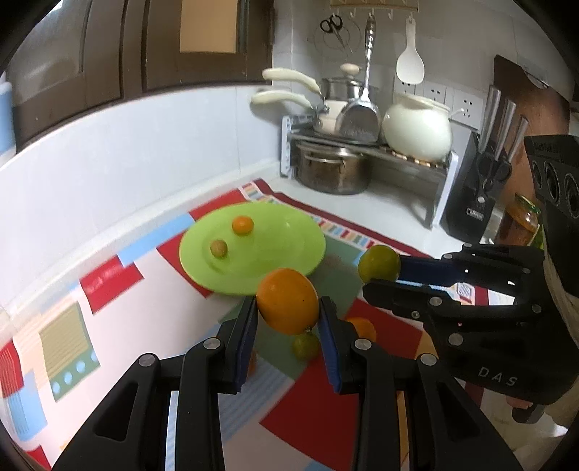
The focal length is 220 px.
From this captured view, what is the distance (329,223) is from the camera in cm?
39.9

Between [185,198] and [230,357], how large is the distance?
0.37 metres

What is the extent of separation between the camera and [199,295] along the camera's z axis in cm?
26.3

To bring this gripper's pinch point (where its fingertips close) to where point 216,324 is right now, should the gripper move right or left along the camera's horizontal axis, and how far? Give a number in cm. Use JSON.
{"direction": "left", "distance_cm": 7.9}

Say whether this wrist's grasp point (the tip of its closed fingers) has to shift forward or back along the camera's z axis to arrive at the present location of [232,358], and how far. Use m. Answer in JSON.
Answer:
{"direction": "back", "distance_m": 0.058}

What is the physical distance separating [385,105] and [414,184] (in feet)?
0.78

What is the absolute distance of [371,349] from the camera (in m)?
0.07

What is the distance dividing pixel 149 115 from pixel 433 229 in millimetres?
580

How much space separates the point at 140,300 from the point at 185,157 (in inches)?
10.13

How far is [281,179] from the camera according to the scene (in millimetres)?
565

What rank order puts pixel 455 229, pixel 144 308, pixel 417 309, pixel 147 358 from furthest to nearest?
pixel 455 229 → pixel 144 308 → pixel 417 309 → pixel 147 358

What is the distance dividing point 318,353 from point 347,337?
142 millimetres

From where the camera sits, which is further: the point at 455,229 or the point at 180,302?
the point at 455,229

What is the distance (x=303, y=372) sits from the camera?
0.626 ft

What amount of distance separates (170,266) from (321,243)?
22.9 centimetres

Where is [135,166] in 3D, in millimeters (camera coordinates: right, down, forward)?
(-243, -127, 279)

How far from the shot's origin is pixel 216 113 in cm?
35.7

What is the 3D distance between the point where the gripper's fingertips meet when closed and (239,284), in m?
0.14

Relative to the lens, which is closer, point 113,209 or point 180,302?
point 180,302

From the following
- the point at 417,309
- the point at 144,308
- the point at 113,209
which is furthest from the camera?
the point at 113,209

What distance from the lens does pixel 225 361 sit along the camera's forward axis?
7.2 centimetres

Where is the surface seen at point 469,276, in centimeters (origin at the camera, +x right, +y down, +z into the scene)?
(11.8, 2.0, 10.7)

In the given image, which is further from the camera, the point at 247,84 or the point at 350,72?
the point at 247,84

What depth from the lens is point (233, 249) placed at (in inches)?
12.92

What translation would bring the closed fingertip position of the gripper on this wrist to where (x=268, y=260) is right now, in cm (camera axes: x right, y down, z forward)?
(-2.6, -1.5, 18.1)

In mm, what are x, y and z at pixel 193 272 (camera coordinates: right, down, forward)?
(-120, 35, 267)

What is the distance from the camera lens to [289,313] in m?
0.10
